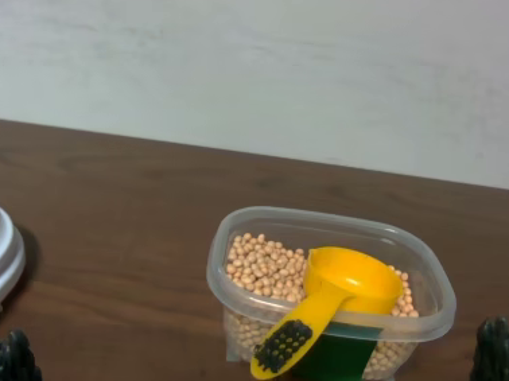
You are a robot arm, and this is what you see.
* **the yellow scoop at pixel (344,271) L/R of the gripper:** Right
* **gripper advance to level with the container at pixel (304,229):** 9.4 in
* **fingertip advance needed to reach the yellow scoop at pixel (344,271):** 7.4 in
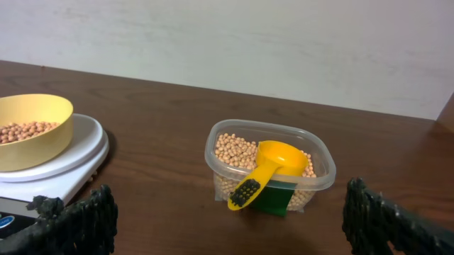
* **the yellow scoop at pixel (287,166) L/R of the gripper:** Right
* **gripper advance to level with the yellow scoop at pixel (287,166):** 5.9 in
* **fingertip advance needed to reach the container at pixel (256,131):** 9.4 in
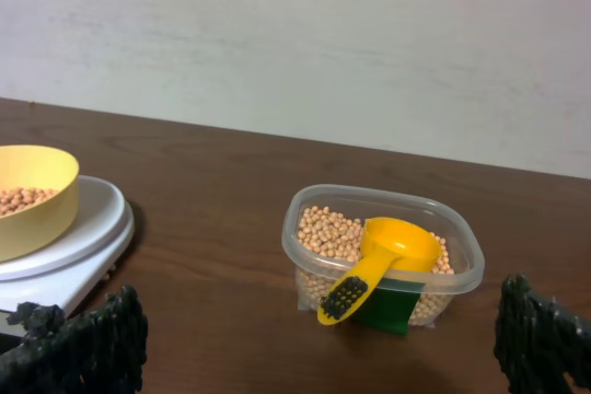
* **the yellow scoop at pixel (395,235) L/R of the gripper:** Right
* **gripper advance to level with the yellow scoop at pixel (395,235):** 7.5 in
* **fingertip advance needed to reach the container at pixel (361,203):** 9.4 in
